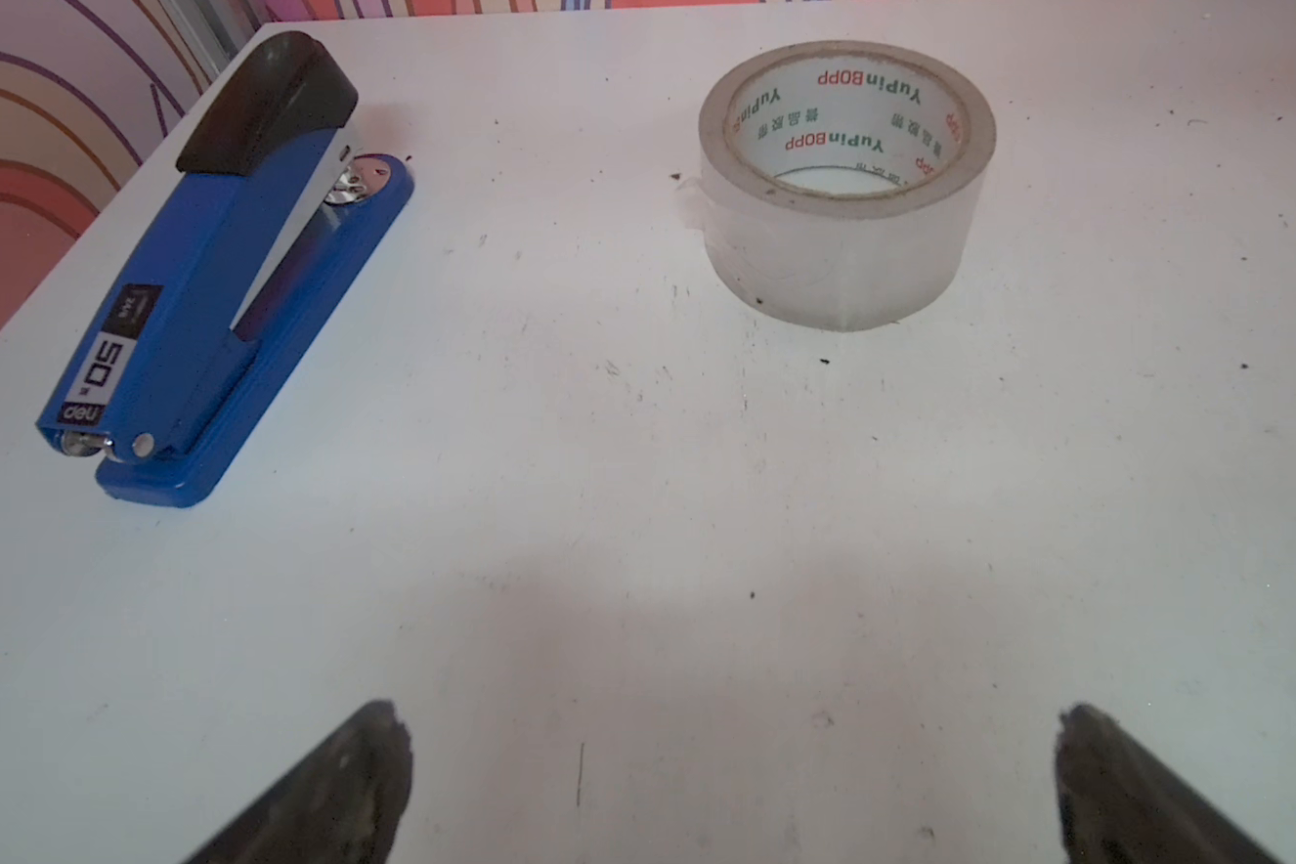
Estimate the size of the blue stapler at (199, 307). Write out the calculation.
True size ≈ 13.9 cm
Edge pixels: (102, 453), (351, 83)
Apparent size = sqrt((351 - 102)^2 + (453 - 83)^2) = 446 px
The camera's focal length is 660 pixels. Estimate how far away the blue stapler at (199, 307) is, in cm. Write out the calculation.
Distance = focal length * true size / apparent size = 660 * 13.9 / 446 = 20.6 cm
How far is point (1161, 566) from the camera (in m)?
0.170
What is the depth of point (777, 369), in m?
0.214
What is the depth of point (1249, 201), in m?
0.254
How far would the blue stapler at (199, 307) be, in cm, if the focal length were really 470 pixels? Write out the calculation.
Distance = focal length * true size / apparent size = 470 * 13.9 / 446 = 14.6 cm
